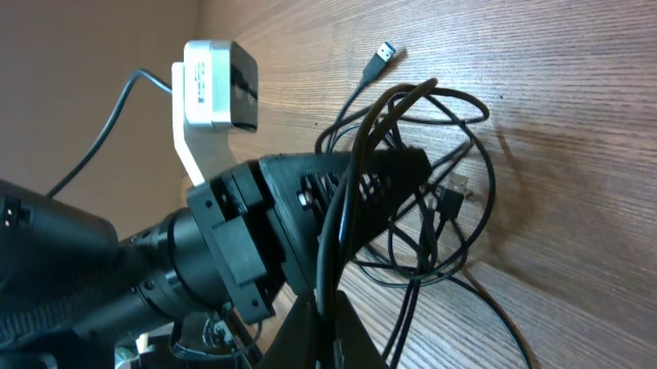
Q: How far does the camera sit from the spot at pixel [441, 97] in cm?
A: Roughly 25.1 centimeters.
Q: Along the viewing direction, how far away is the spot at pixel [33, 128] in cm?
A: Roughly 71.3 centimeters.
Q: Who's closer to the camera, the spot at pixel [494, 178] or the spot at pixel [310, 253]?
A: The spot at pixel [310, 253].
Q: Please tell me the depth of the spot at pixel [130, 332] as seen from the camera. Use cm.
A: Roughly 17.2 centimeters.
